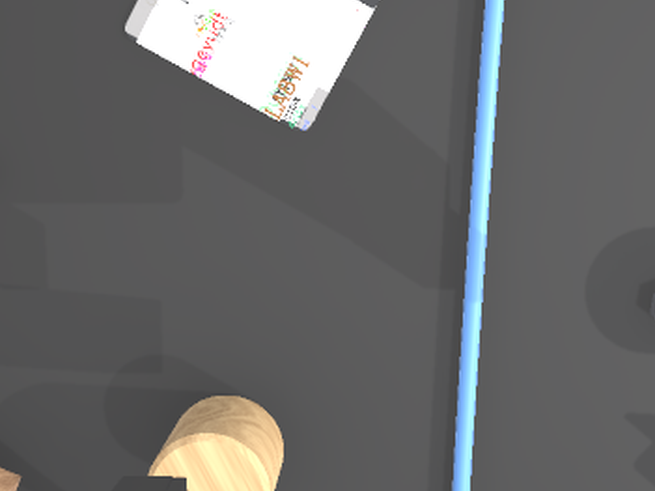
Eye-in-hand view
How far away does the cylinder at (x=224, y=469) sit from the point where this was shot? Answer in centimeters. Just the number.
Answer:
20.5
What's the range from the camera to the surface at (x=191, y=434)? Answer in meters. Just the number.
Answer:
0.206
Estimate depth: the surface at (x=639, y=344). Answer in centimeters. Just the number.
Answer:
21.5
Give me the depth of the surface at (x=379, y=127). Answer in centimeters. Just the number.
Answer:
20.8
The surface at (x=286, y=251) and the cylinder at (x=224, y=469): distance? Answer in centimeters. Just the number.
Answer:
5.6
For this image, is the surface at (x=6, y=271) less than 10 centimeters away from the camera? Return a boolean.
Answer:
False
